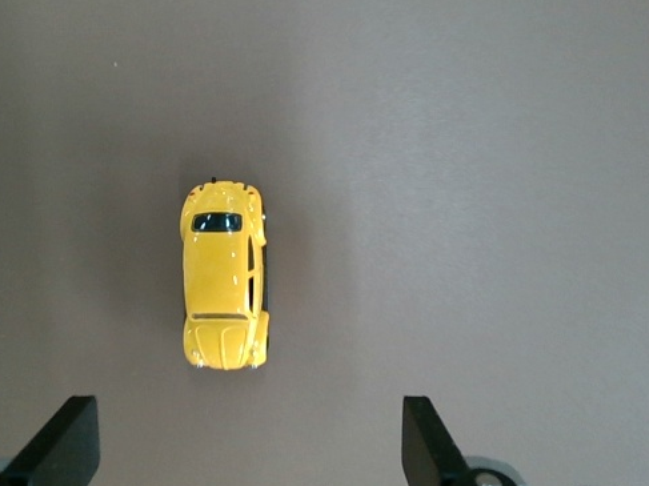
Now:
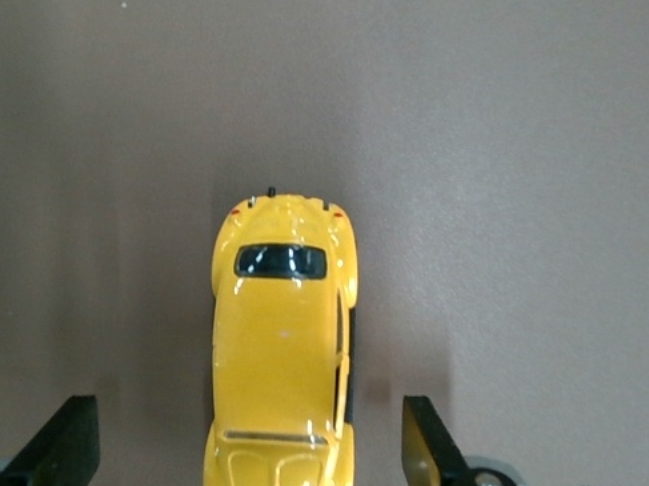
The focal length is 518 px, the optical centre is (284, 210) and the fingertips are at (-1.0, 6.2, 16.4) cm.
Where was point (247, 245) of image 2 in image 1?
[199, 213]
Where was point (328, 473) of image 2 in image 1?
[250, 336]
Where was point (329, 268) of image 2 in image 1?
[244, 224]
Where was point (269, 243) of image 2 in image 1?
[212, 212]
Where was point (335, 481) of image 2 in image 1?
[255, 341]
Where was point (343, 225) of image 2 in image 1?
[254, 199]
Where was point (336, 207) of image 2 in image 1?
[252, 187]
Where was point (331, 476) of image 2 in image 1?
[252, 338]
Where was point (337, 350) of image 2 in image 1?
[250, 269]
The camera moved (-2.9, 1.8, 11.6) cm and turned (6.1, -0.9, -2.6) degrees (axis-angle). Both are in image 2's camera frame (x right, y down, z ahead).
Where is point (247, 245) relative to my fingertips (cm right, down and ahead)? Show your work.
Same point in image 1: (199, 213)
Lens distortion: small
With the camera's turn undone = (199, 213) rotated by (-6.1, 0.9, 2.6) degrees = (206, 265)
Shift in x = 206 - 247 = -41 px
Pixels from centre = 206 - 284 = -78 px
Depth = (focal length * move right - pixels from centre * move ahead) / shift = (518 * (-2.9) - (-78) * 11.6) / (-41) = (-1502.2 - (-904.8)) / (-41) = -597.4 / (-41) = 14.6 cm
Right of the camera = (x - centre x) * depth / focal length = (247 - 284) * 14.6 / 518 = -1.0 cm
Down from the camera = (y - centre y) * depth / focal length = (245 - 210) * 14.6 / 518 = 1.0 cm
Offset = (right, down, depth) - fingertips = (-1.0, 1.0, 14.6) - (-1.0, 6.2, 16.4) = (0.0, -5.2, -1.8) cm
Would closing now pinch that exact spot? no
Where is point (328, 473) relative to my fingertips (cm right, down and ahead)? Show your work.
Same point in image 1: (250, 336)
Lens distortion: small
With the camera's turn undone = (250, 336) rotated by (-6.1, 0.9, 2.6) degrees = (250, 394)
Shift in y = 394 - 473 = -79 px
Pixels from centre = 394 - 210 = 184 px
Depth = (focal length * move down - pixels from centre * move ahead) / shift = (518 * 1.8 - 184 * 11.6) / (-79) = (932.4 - 2134.4) / (-79) = -1202 / (-79) = 15.2 cm
Right of the camera = (x - centre x) * depth / focal length = (328 - 284) * 15.2 / 518 = 1.3 cm
Down from the camera = (y - centre y) * depth / focal length = (473 - 210) * 15.2 / 518 = 7.7 cm
Offset = (right, down, depth) - fingertips = (1.3, 7.7, 15.2) - (-1.0, 6.2, 16.4) = (2.3, 1.5, -1.2) cm
Would closing now pinch that exact spot? maybe
